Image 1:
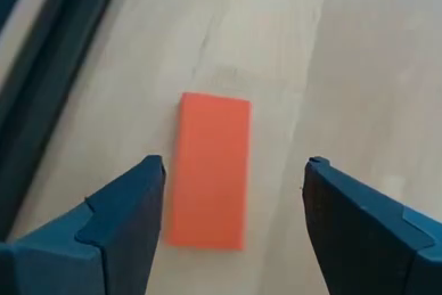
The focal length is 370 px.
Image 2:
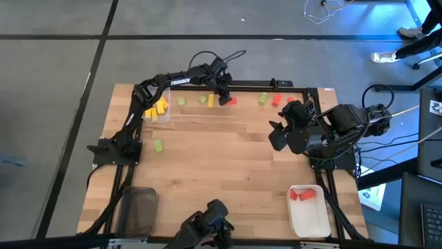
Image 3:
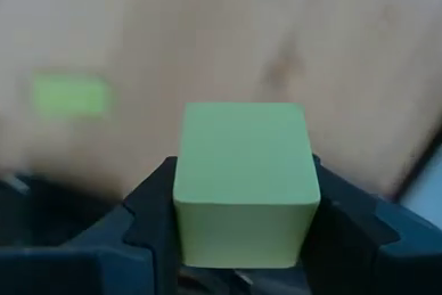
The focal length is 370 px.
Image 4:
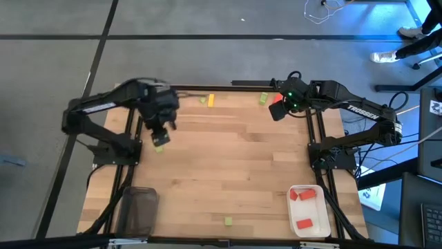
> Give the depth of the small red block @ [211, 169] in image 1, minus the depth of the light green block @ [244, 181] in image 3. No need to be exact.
0.07 metres.
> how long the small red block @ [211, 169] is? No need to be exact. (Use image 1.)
Approximately 0.06 metres.
